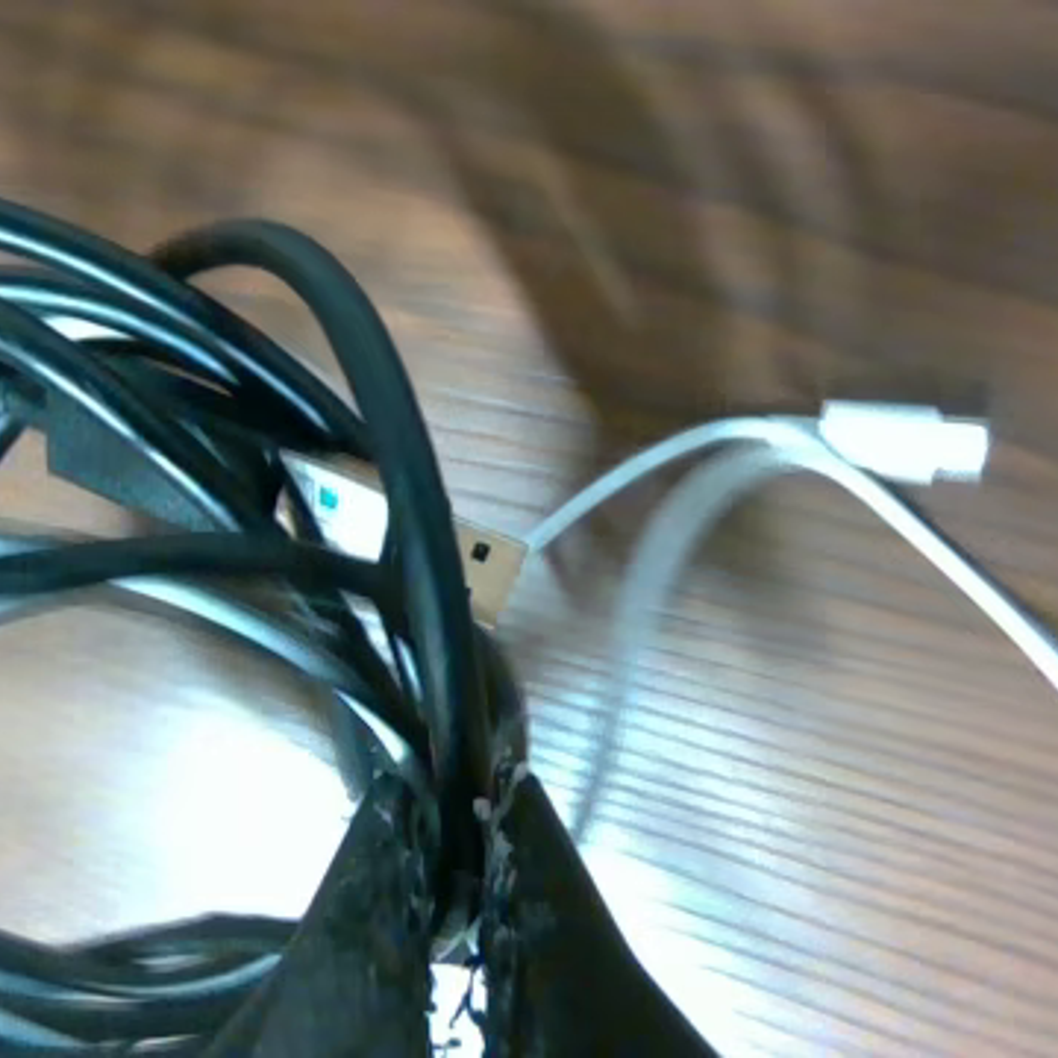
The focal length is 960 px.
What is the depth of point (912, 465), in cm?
15.0
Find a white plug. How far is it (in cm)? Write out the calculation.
Position in the image: (915, 445)
Edges: (820, 434), (986, 451)
Apparent size = √((986 − 820)² + (451 − 434)²) = 167 px
True size ≈ 2.5 cm
Depth = focal length × true size / apparent size = 960 × 2.5 / 167 = 14.4 cm
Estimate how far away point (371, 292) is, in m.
0.17
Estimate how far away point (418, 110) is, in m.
0.16
